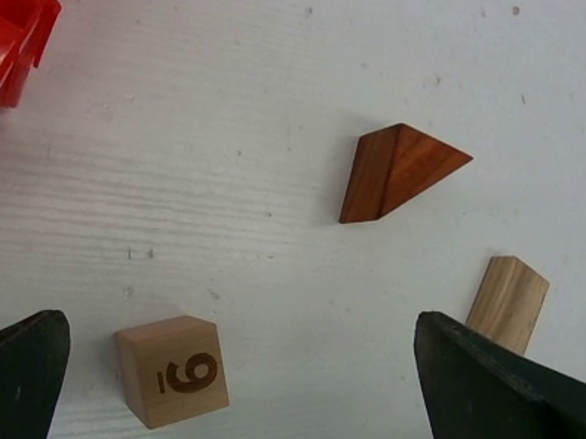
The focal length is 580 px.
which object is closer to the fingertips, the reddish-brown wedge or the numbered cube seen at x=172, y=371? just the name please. the numbered cube
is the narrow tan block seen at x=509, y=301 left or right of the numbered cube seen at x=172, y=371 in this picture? right
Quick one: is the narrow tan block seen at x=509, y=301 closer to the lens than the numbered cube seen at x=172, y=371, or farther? farther
